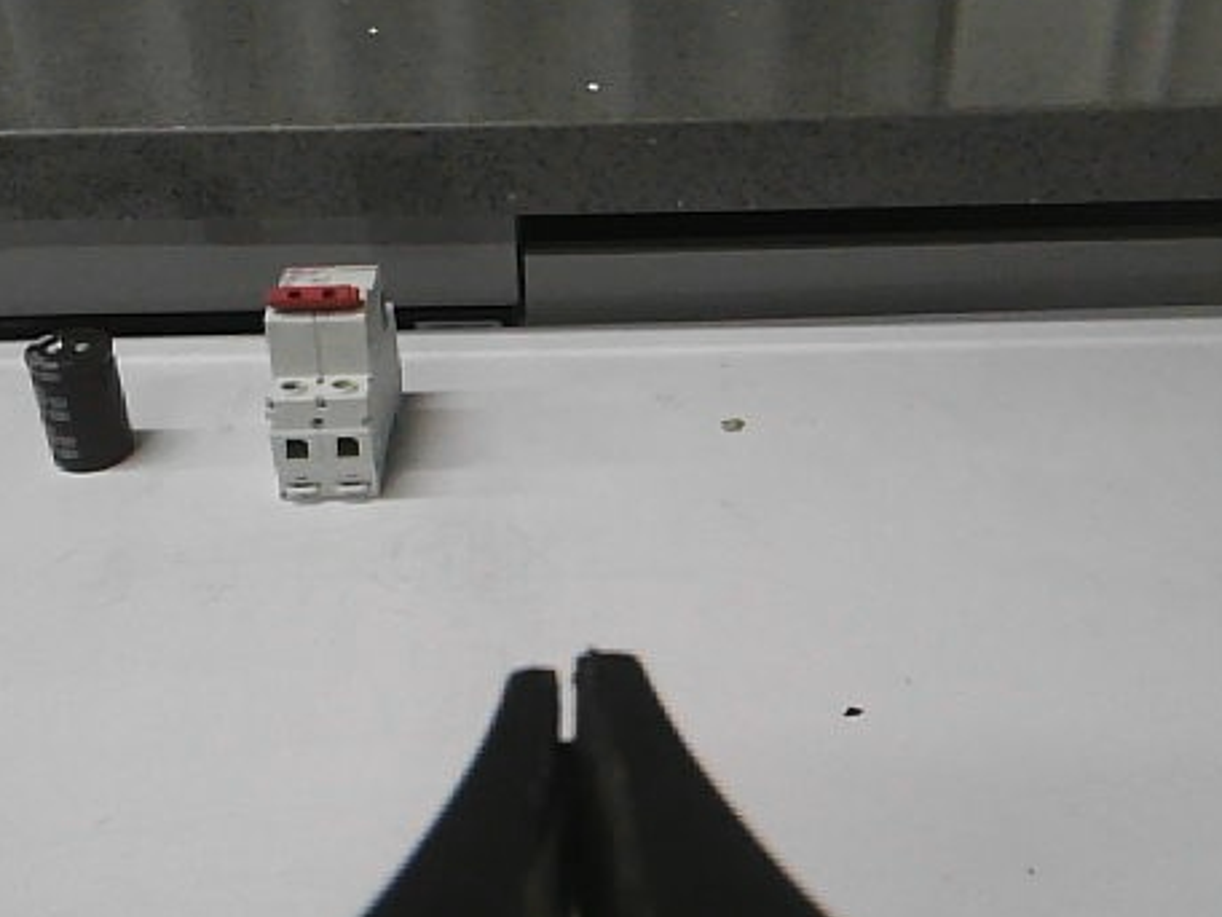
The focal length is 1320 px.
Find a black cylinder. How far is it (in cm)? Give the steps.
Position in the image: (73, 368)
Opposite edges: (64, 334), (98, 469)
Size in pixels = sqrt((98 - 64)^2 + (469 - 334)^2) = 139 px
Physical size ≈ 5.1 cm
Distance from the camera = focal length * physical size / size in pixels = 1320 * 5.1 / 139 = 48.4 cm
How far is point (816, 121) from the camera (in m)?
0.536
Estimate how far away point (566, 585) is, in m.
0.423
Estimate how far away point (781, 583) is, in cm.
42.0
